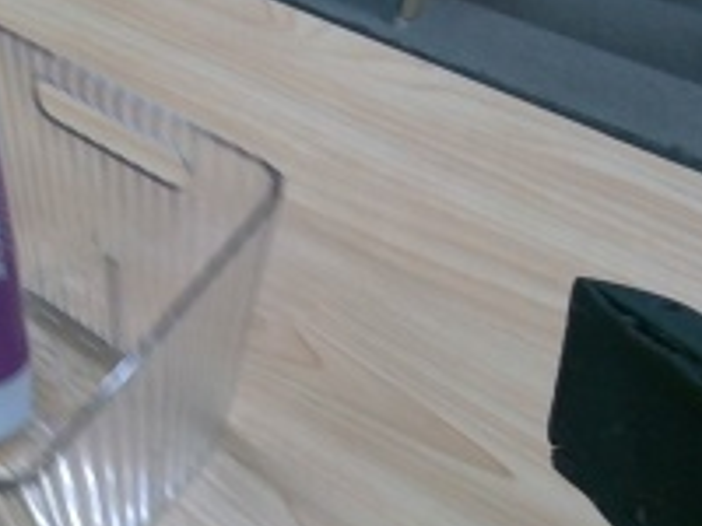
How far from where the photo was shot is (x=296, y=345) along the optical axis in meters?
0.281

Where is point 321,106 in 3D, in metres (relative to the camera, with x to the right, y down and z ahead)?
(-0.015, -0.074, 0.368)

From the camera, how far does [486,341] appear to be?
29.7 cm

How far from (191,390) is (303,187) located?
0.162 m

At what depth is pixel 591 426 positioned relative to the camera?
93mm

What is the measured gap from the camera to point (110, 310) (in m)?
0.245

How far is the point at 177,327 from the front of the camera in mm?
150

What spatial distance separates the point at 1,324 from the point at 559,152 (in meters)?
0.263

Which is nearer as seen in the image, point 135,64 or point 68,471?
point 68,471

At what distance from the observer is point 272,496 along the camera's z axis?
9.56 inches

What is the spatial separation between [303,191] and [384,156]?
0.044 meters

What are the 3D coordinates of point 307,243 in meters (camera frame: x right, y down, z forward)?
(-0.019, -0.008, 0.313)

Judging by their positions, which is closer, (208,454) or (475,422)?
(208,454)

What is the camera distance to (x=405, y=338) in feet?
0.959

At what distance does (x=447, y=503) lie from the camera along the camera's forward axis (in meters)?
0.254

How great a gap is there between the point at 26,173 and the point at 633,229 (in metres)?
0.249

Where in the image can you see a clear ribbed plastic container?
(226, 180)

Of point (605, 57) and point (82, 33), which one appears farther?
point (605, 57)
